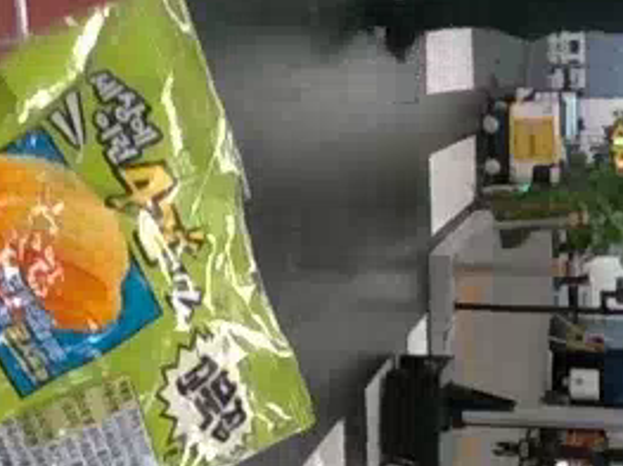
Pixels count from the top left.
**Question:** Work out how far the snack bag at (34, 289) is from the camera's viewpoint. I need it in centimeters.
**Answer:** 26cm.

**Question:** Give me the direct distance from the spot at pixel (223, 445) to the spot at pixel (15, 313). I need it in centimeters.
**Answer:** 8cm.

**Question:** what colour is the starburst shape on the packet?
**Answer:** it's white with a dark jagged outline.

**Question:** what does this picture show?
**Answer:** a shiny snack bag with korean writing is up close on the left, with a blurry grey surface and a cluttered room turned sideways behind it.

**Question:** At what distance from the camera does the spot at pixel (15, 313) appear, in centimeters?
**Answer:** 26cm.

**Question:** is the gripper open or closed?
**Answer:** i can't tell, since the gripper's jaws aren't clearly visible.

